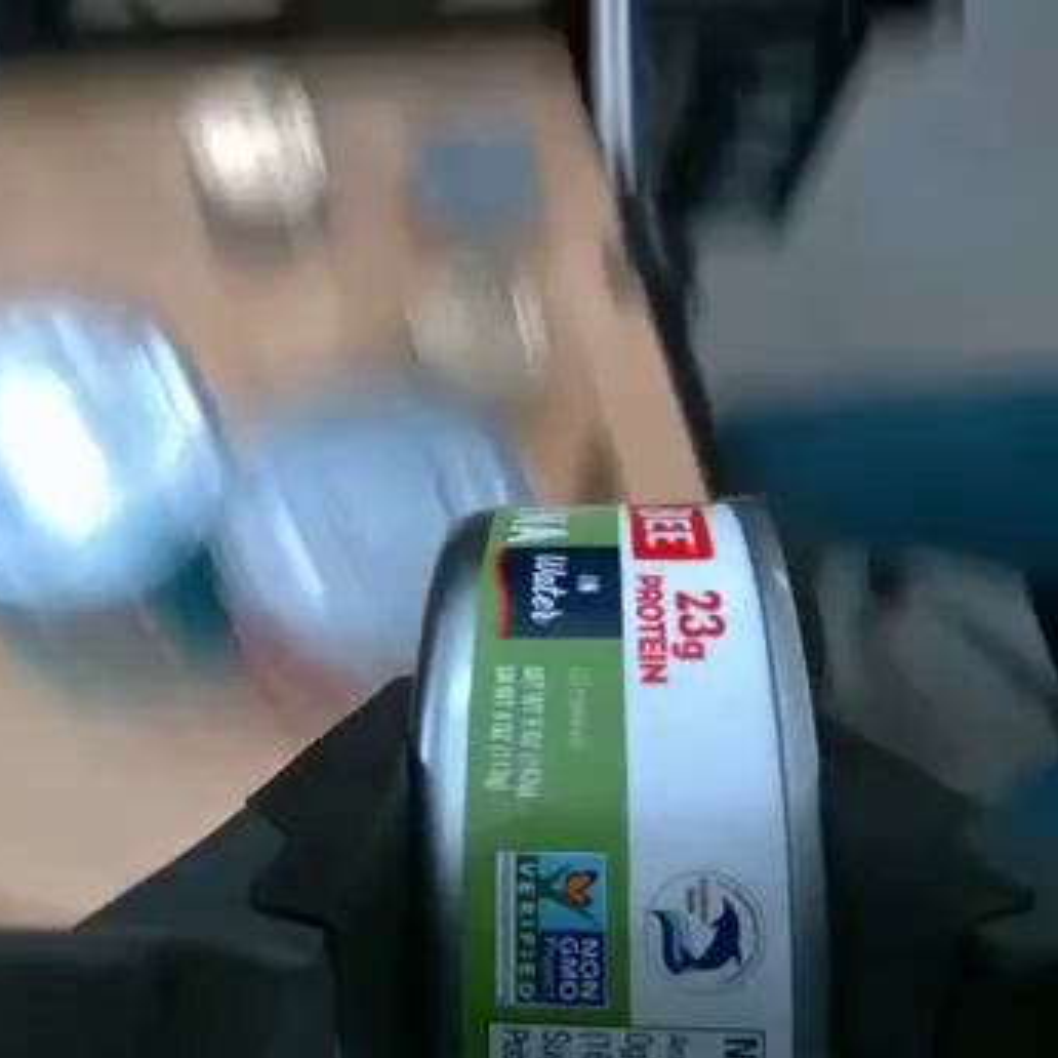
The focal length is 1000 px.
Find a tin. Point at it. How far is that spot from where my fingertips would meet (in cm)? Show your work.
Where the fingertips would meet: pixel (571, 739), depth ≈ 11.0 cm
Tin: pixel (641, 807), depth ≈ 8.0 cm
Forward = object depth - fingertip depth = 8.0 - 11.0 = -3.0 cm
Right of the fingertips ≈ 0.3 cm
Down from the fingertips ≈ 0.0 cm
Distance = sqrt(forward^2 + right^2 + down^2) = sqrt((-3.0)^2 + 0.3^2 + 0.0^2) = 3.0 cm
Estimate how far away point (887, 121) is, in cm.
198.2
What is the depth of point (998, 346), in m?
1.74
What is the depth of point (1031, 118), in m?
2.03
